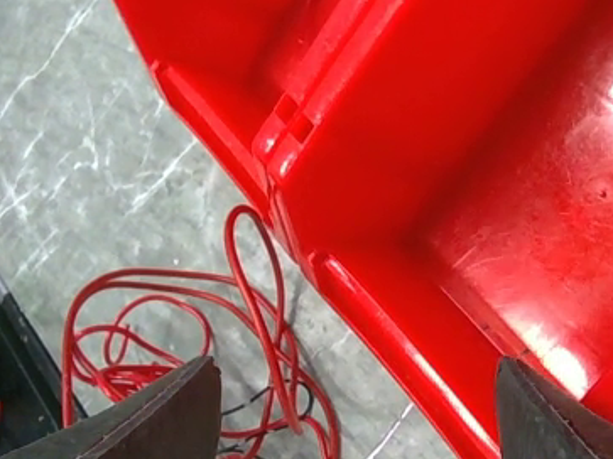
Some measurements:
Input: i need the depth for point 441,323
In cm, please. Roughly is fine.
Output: The depth is 22 centimetres.
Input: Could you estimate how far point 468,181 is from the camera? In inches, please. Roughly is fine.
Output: About 10 inches from the camera.
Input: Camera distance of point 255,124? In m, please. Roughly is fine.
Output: It's 0.29 metres away.
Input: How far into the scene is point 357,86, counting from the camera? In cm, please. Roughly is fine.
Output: Roughly 19 centimetres.
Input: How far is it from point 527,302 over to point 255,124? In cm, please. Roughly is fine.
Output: About 13 centimetres apart.
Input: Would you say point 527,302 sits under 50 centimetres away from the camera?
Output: yes
